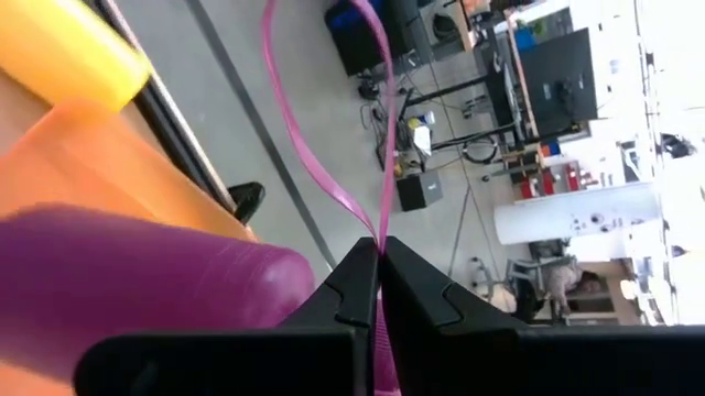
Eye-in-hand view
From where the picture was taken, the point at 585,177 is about 200 inches away.
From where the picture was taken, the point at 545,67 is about 104 inches away.
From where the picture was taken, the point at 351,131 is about 99 inches away.
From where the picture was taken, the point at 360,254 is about 4 inches away.
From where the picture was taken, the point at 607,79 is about 164 inches away.
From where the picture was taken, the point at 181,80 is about 56 inches away.
